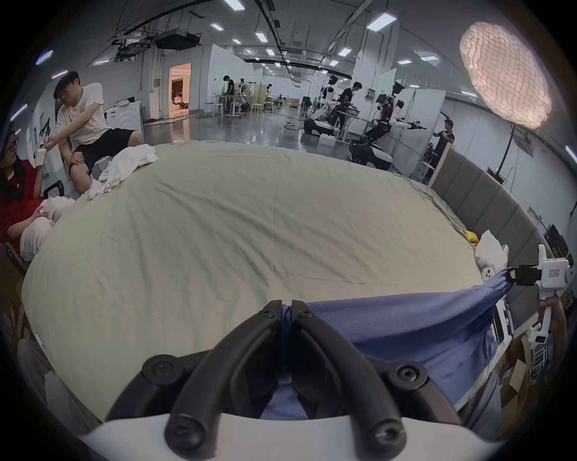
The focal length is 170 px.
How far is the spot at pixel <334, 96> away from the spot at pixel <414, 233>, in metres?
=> 3.73m
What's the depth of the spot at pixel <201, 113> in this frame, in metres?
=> 4.49m
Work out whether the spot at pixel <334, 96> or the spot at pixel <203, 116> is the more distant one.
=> The spot at pixel <203, 116>
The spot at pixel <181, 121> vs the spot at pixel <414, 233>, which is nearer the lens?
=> The spot at pixel <414, 233>
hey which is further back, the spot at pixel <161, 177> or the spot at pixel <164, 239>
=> The spot at pixel <161, 177>
